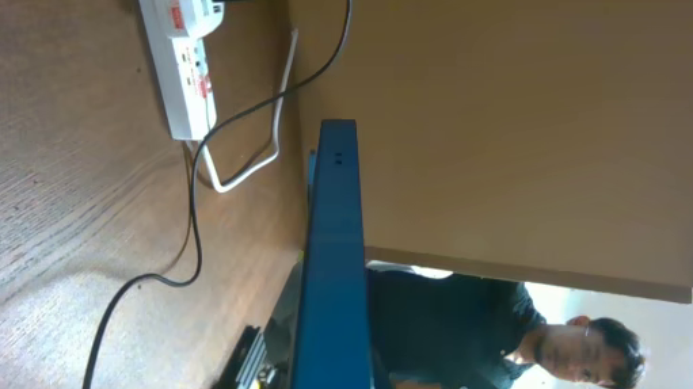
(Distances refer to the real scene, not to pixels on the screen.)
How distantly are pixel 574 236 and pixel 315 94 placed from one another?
55.0cm

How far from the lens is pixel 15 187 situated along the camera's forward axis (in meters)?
0.283

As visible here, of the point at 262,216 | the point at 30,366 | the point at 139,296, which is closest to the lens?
the point at 30,366

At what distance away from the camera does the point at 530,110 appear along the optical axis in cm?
73.3

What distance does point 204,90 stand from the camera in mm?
456

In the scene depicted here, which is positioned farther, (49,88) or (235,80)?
(235,80)

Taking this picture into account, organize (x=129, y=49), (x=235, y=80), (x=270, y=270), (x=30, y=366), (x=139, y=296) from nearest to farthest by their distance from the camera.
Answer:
(x=30, y=366), (x=129, y=49), (x=139, y=296), (x=235, y=80), (x=270, y=270)

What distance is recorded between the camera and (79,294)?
1.108 feet

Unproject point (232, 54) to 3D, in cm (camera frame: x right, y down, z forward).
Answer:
(-14.6, -17.9, 56.9)

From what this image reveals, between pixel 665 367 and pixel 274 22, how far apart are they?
319.2 centimetres

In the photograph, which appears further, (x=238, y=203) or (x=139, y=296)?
(x=238, y=203)

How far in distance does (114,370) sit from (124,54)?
0.276 meters

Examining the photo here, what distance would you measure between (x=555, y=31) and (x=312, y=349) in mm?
736

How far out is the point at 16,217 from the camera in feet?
0.929

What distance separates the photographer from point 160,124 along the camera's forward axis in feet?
1.416

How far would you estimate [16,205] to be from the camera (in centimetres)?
28.3

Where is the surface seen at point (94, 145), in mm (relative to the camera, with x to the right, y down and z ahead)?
(-200, -39, 348)

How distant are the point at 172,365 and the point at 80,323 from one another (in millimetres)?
157

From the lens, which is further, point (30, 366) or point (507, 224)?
point (507, 224)

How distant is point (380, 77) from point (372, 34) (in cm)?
7.2

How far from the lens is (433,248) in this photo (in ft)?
2.997

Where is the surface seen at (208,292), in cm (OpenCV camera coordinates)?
(-17.2, 12.2, 54.2)

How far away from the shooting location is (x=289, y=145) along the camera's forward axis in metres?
0.810
